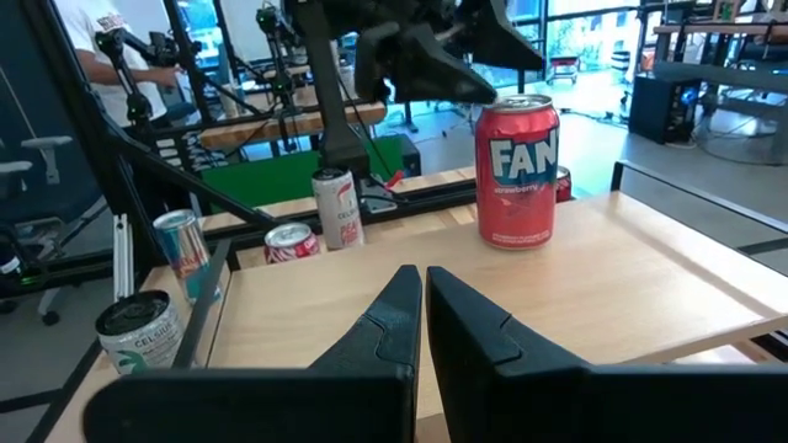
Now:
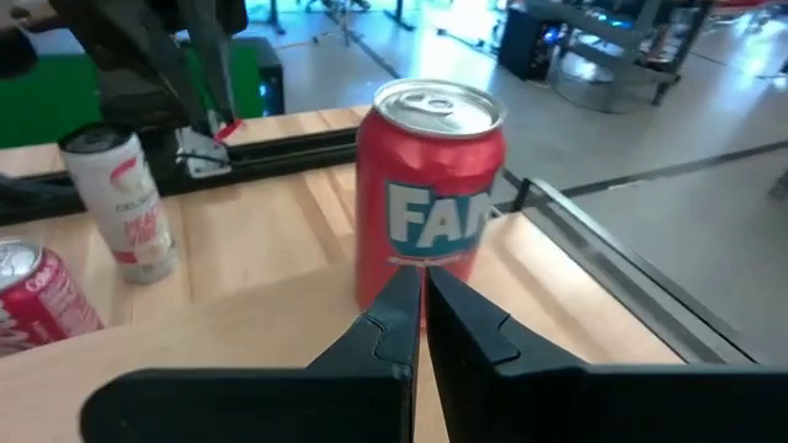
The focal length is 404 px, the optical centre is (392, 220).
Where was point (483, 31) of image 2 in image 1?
[611, 104]
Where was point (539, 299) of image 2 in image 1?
[630, 232]
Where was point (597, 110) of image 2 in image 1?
[760, 163]
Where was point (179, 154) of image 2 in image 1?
[363, 196]
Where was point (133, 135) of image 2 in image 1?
[348, 170]
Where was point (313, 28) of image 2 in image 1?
[442, 125]
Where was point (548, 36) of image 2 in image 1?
[685, 97]
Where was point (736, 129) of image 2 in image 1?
out of view
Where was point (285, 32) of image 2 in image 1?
[417, 130]
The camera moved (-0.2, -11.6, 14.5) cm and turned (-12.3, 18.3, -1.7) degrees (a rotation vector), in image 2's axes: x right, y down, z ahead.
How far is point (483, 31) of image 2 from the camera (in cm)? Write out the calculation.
Same point in image 1: (611, 104)
Lens distortion: small
With the camera's turn undone = (611, 104) rotated by (12.3, -18.3, 1.7) degrees = (479, 27)
Disparity in x = 479 - 483 = -4 px, too small to triangulate
Estimated depth ≈ 419.1 cm
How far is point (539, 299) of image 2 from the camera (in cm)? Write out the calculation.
Same point in image 1: (630, 232)
Lens distortion: small
With the camera's turn undone = (630, 232) rotated by (12.3, -18.3, 1.7) degrees = (482, 152)
Disparity in y = 152 - 299 = -147 px
Pixels from centre = 152 - 220 = -68 px
Depth = (focal length * move down - pixels from centre * move ahead) / disparity = (404 * (-11.6) - (-68) * 14.5) / (-147) = (-4686.4 - (-986)) / (-147) = -3700.4 / (-147) = 25.2 cm
